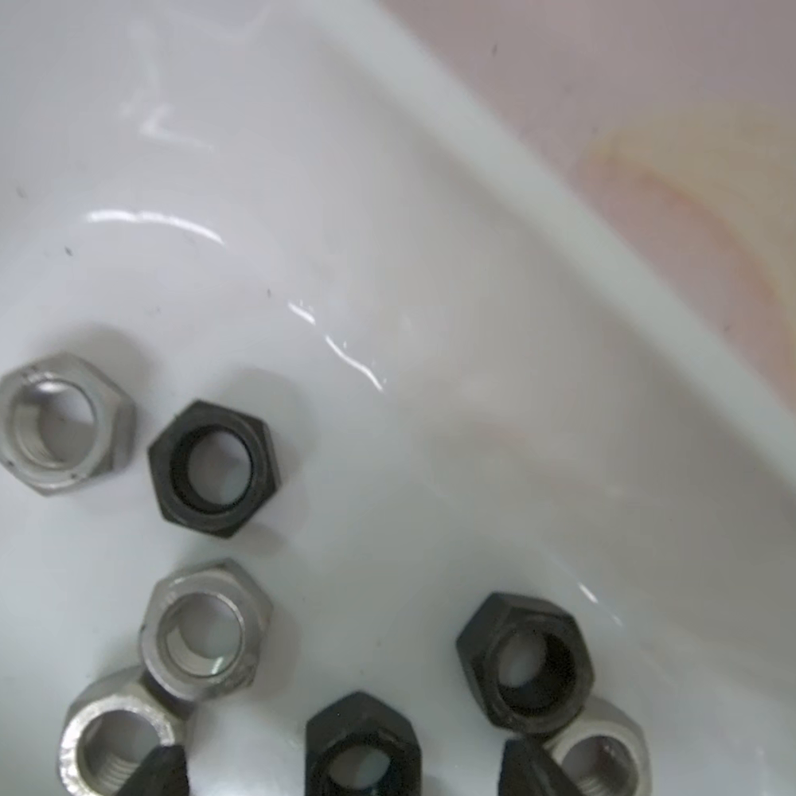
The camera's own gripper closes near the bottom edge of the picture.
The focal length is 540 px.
### How far forward must the end effector still travel before its fingertips draw even with the black hex nut at (206, 419), in centimeters?
4 cm ahead.

### How far forward must the end effector still travel before its fingertips draw even with the silver nut at (52, 449), in centimeters?
4 cm ahead.

### The silver nut at (52, 449): lateral and vertical shift needed to align the TCP, in centimeters?
Correction is 6 cm to the left and 4 cm up.

### can u tell if the black hex nut at (206, 419) is left or right of gripper
Should be left.

